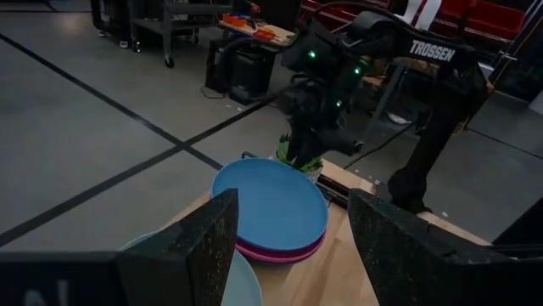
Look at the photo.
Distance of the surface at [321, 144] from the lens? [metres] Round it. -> 0.5
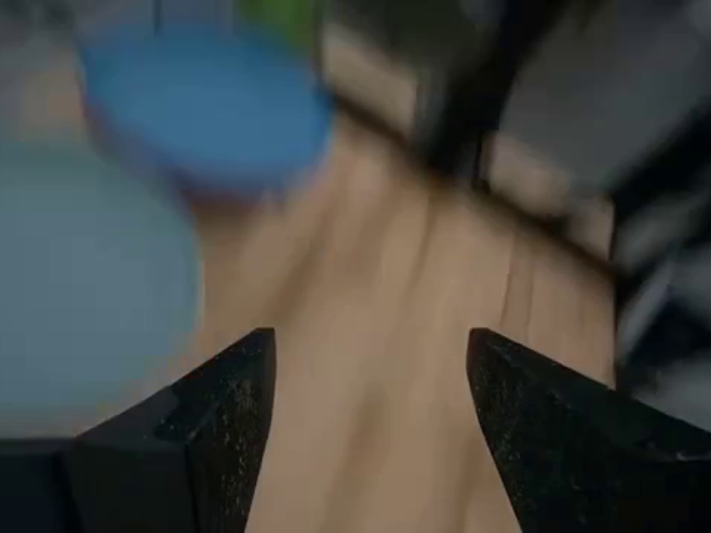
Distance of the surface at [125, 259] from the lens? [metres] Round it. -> 0.3
